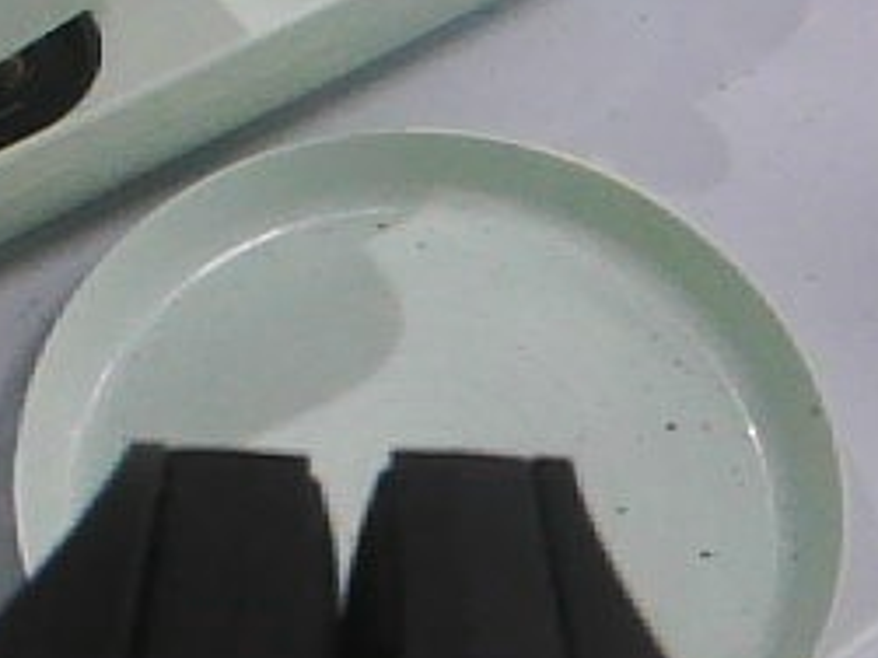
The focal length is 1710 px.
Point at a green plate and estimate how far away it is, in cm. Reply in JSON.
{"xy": [355, 299], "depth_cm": 42.7}
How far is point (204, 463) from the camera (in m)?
0.112
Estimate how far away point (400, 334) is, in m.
0.421
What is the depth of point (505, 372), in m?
0.415
